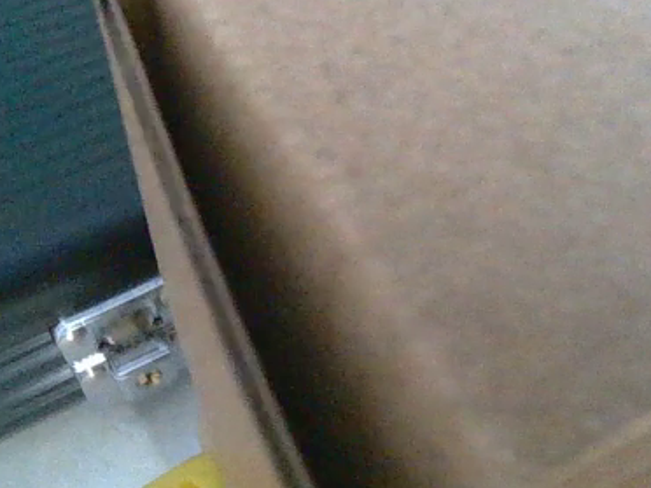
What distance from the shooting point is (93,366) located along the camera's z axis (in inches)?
5.30

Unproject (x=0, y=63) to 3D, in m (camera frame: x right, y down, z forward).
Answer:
(-0.065, -0.036, 0.133)

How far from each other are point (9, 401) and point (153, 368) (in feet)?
0.095

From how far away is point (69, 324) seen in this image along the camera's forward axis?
0.396 ft

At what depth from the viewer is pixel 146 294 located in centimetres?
12.7

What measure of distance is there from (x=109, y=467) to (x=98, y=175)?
0.245 ft

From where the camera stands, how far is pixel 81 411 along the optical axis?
0.162 meters

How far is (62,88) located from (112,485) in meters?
0.089

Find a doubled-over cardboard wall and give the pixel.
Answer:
(247, 401)

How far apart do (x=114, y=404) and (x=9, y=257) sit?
0.065 m

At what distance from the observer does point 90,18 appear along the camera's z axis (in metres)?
0.143

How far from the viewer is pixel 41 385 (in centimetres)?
13.3

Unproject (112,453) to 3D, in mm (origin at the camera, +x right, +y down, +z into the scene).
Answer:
(-50, 49, 158)

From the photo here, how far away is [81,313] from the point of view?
12.2 centimetres

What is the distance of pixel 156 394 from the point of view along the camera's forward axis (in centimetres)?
16.7
